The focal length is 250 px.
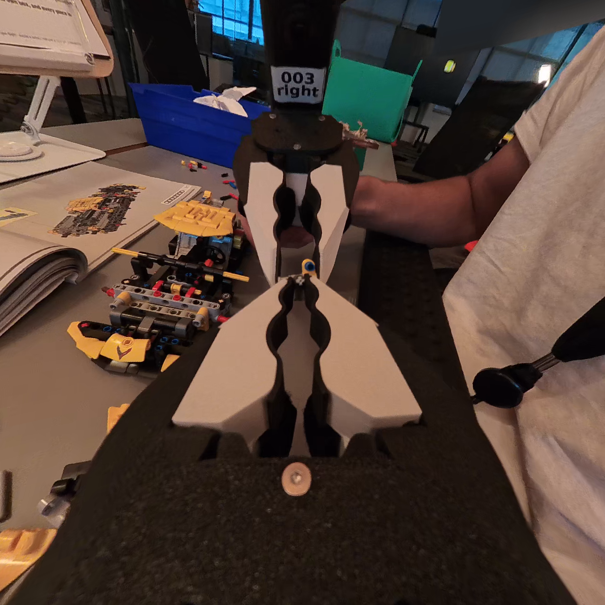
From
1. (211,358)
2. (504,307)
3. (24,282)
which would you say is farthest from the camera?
(504,307)

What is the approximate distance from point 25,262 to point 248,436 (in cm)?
24.2

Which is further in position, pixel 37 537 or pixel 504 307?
pixel 504 307

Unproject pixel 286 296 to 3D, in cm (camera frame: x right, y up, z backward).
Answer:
(-0.8, 0.3, -11.8)

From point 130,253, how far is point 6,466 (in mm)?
158

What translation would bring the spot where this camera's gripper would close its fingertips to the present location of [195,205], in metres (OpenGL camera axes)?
(-0.109, 0.084, -0.105)

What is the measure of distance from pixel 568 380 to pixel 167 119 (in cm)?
70.7

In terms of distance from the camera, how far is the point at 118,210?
0.339m

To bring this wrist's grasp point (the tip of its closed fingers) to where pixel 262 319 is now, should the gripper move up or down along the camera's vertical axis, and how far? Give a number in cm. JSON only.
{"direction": "down", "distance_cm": 2.1}

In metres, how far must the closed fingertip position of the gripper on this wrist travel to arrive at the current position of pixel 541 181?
0.255

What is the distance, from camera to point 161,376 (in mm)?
76

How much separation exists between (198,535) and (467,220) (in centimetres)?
41.1

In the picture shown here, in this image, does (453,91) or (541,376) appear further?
(453,91)

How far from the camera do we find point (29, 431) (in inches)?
5.89

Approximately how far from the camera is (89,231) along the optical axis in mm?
290

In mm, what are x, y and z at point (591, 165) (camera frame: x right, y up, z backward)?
(229, 109, -202)

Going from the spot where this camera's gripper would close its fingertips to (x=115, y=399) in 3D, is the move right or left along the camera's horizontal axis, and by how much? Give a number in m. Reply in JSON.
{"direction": "left", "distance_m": 0.126}

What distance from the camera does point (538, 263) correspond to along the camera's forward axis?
0.750ft

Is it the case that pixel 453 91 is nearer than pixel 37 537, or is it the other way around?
pixel 37 537

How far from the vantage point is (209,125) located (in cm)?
49.7

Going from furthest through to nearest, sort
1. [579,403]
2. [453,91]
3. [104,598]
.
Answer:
[453,91] > [579,403] > [104,598]

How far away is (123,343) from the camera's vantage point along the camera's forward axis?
0.548 ft

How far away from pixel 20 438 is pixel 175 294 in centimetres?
12.6

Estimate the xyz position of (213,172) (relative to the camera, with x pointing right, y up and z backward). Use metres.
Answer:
(-0.181, 0.262, -0.514)

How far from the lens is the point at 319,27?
0.498 ft

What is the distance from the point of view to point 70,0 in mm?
362

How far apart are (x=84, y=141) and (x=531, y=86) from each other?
134.7cm
